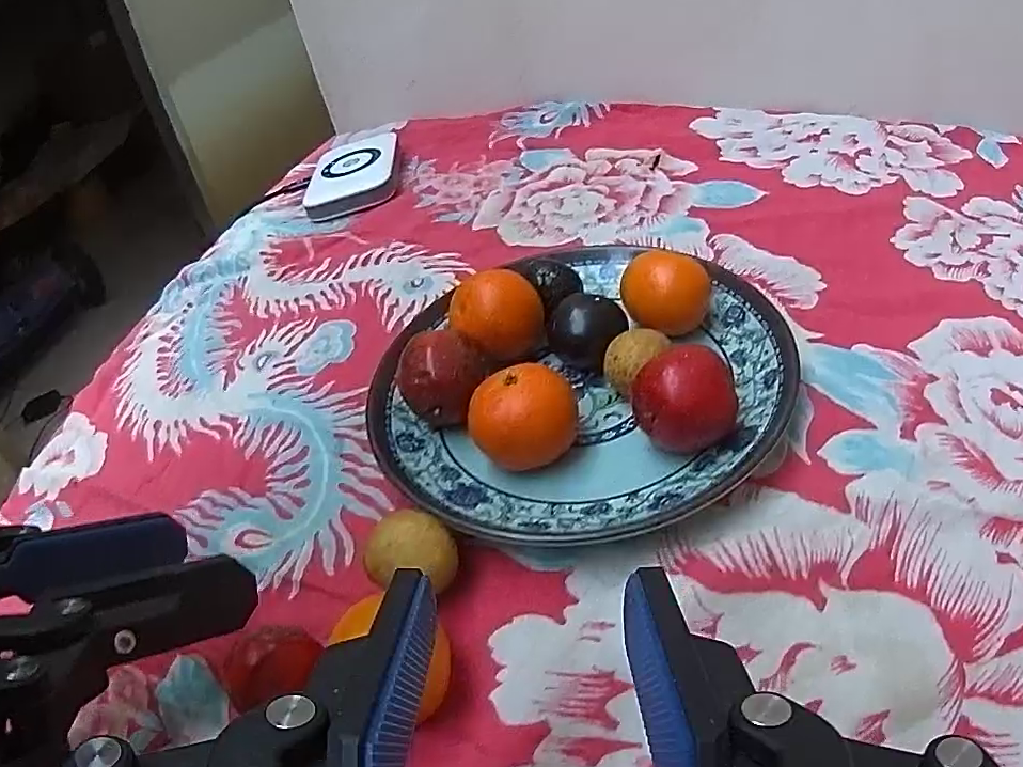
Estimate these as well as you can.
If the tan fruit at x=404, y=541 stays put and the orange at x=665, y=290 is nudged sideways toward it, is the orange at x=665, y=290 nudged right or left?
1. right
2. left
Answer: 2
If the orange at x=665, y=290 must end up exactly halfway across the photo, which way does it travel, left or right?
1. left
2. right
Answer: 1
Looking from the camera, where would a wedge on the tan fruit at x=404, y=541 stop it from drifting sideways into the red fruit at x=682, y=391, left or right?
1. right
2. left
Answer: 1
